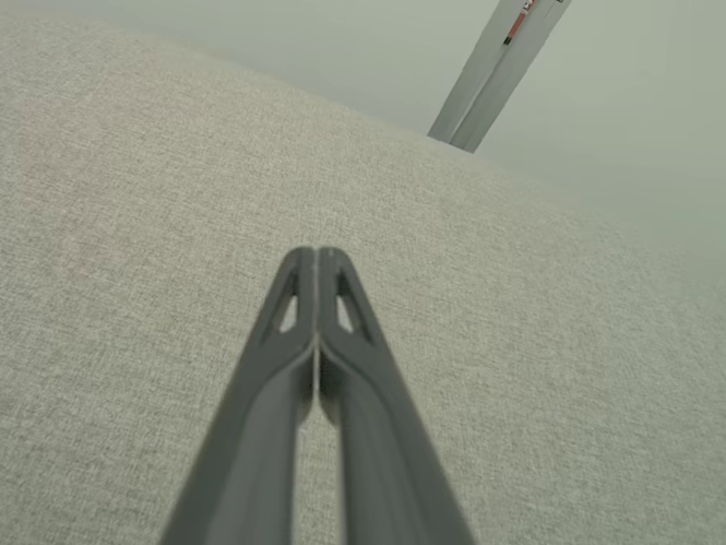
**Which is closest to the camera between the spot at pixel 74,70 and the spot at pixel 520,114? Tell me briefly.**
Closer: the spot at pixel 74,70

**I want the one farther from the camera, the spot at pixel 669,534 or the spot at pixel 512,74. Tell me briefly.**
I think the spot at pixel 512,74.

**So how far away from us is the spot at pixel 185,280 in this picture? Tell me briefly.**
22.4 cm.

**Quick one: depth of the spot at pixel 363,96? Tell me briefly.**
The depth is 73.5 cm.

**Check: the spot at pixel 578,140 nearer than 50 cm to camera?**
no

